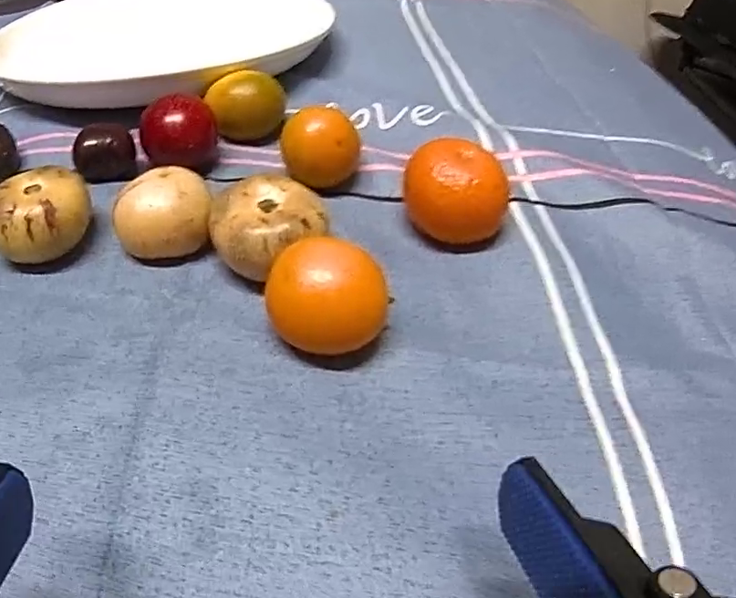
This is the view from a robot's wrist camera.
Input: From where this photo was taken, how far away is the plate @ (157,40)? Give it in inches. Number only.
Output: 14.9
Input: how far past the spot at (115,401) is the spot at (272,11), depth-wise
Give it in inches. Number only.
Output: 9.9
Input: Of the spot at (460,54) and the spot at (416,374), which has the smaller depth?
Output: spot at (416,374)
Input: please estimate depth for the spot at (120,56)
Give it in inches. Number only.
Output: 13.9
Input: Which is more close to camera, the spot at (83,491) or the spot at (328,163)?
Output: spot at (83,491)
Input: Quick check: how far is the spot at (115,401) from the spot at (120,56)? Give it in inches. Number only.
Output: 12.0
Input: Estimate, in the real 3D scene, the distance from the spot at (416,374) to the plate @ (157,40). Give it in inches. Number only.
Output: 13.6
